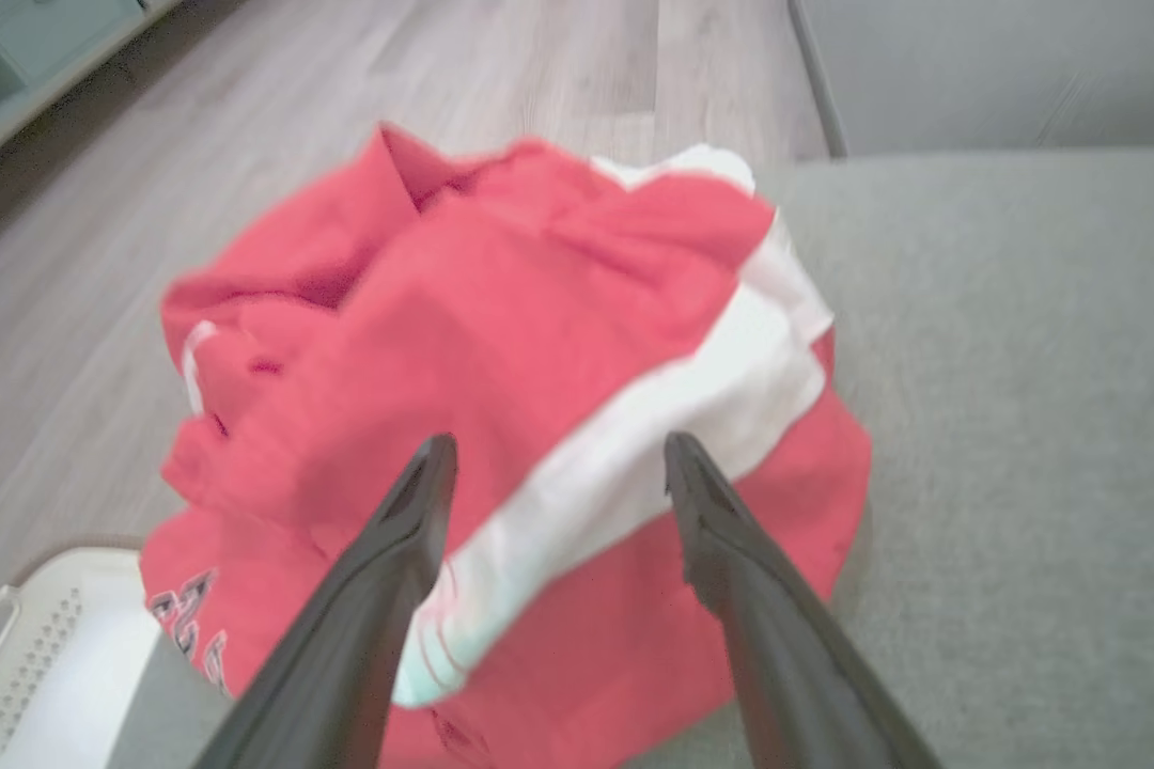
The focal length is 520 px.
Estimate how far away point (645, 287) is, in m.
0.15
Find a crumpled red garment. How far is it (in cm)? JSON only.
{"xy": [514, 320], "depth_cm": 11.7}
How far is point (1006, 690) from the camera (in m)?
0.13
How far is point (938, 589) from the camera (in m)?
0.14
